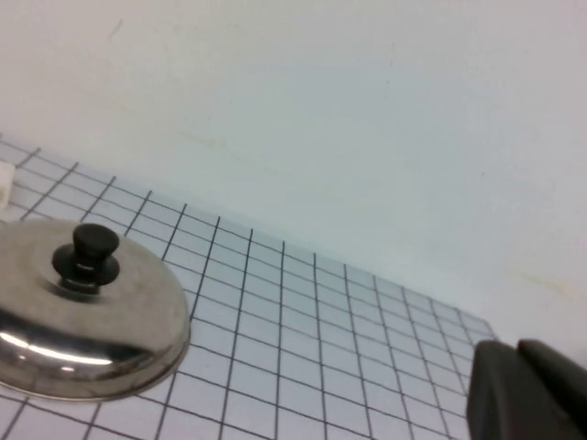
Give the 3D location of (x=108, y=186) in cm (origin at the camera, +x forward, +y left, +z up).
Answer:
(70.3, 23.0, 5.7)

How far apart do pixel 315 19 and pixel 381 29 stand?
7.7cm

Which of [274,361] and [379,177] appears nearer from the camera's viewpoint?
[274,361]

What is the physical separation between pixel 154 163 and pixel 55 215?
0.529 ft

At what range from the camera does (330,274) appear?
758 millimetres

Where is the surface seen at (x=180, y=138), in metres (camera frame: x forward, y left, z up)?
(0.711, 0.142, 0.119)

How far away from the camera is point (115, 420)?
16.26 inches

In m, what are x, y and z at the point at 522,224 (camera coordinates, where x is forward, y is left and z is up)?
(0.776, -0.319, 0.011)

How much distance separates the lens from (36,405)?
0.39 metres

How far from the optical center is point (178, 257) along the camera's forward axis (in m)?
0.63

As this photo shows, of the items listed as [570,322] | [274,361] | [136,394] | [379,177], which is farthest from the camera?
[570,322]

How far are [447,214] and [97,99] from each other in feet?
1.57

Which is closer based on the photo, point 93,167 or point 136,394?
point 136,394

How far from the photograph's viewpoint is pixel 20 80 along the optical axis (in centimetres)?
67.4

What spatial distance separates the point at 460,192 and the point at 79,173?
49.5 centimetres

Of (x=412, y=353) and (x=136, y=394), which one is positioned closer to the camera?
(x=136, y=394)

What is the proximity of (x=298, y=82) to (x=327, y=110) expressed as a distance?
50 mm

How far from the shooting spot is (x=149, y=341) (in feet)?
1.50

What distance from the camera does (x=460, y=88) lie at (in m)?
0.68

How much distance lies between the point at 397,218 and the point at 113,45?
1.388 ft

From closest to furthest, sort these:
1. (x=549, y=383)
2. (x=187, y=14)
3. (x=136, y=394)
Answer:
(x=549, y=383)
(x=136, y=394)
(x=187, y=14)

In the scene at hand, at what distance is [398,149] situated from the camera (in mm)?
721

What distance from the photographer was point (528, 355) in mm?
106
